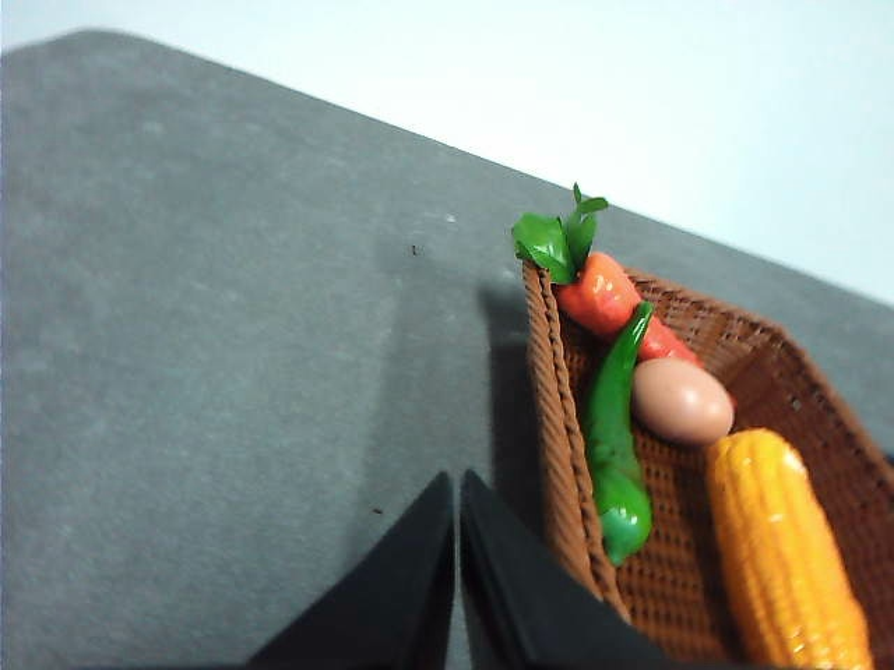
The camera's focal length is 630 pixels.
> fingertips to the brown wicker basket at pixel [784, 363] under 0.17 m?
No
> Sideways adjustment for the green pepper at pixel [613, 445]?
Right by 0.072 m
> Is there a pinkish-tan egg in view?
Yes
